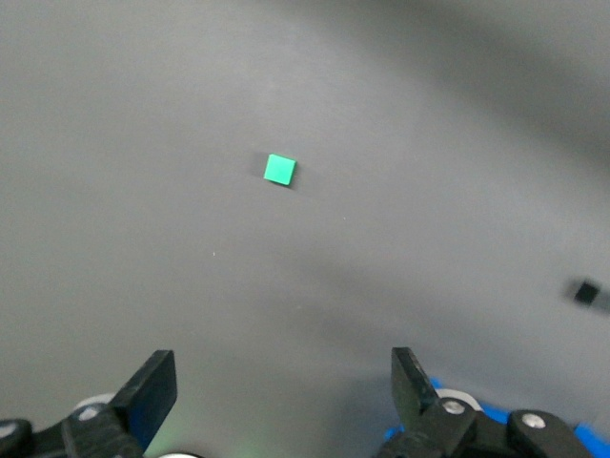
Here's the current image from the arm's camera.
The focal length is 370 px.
- Is pixel 471,407 out past 20 centimeters from the camera?
- no
- Is pixel 131,389 out past 7 centimeters from the camera?
- yes
- Is pixel 579,393 out past 30 centimeters from the camera?
- yes
- Is pixel 535,170 out past 20 centimeters from the camera?
- yes
- Is pixel 54,280 out past 40 centimeters from the camera?
- yes
